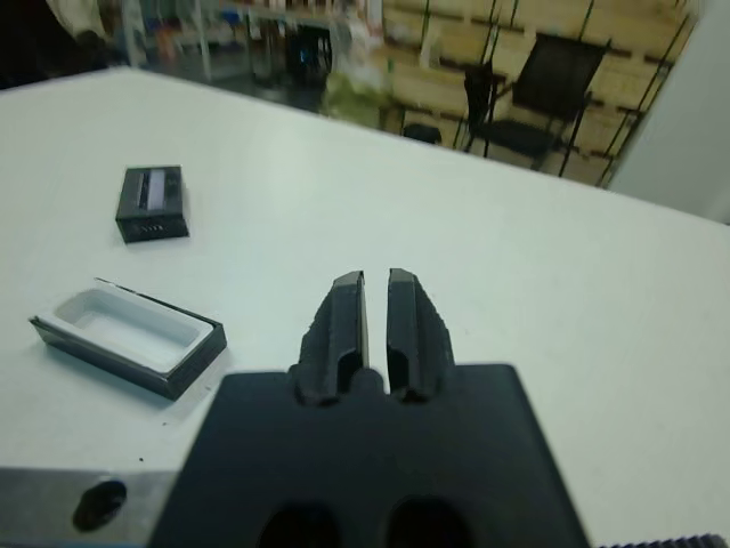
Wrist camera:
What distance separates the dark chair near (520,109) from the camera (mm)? 2105 mm
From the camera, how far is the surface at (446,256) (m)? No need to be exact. 0.35 m
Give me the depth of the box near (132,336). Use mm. 227 mm
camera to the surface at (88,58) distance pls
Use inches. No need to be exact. 60 in
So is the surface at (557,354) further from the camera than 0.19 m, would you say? yes
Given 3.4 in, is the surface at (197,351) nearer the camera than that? no
